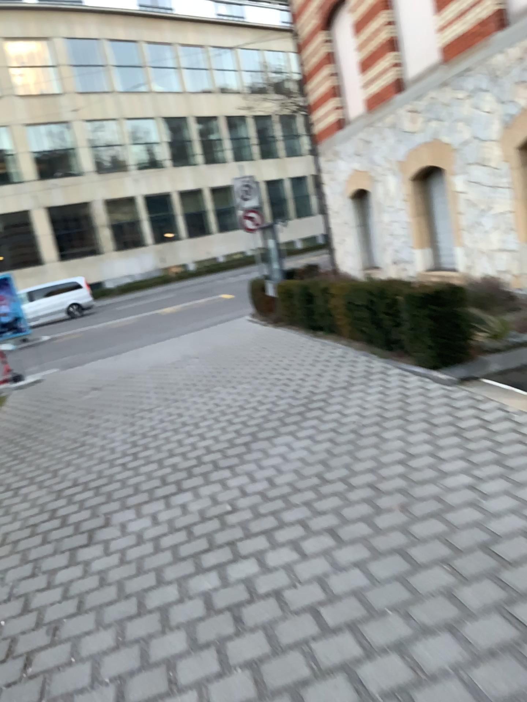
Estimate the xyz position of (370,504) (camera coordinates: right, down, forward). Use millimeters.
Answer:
(595, 887, 3234)

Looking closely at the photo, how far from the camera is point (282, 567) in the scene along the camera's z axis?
109 inches

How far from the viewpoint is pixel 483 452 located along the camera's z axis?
3605 millimetres

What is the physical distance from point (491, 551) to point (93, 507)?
8.82ft

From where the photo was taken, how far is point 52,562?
341 centimetres

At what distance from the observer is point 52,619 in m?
2.79

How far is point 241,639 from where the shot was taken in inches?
91.0

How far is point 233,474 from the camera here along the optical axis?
4.17 m

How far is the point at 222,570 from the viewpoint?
2877mm

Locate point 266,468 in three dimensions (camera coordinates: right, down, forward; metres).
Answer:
(0.03, 0.89, 4.14)

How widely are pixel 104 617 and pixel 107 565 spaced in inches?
20.8

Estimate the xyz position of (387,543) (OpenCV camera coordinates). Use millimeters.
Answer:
(592, 948, 2793)

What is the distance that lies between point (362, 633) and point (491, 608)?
1.57 feet

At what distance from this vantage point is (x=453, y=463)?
3.51 m

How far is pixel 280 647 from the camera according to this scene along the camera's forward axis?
2209 millimetres

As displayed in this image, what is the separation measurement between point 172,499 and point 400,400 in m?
2.08
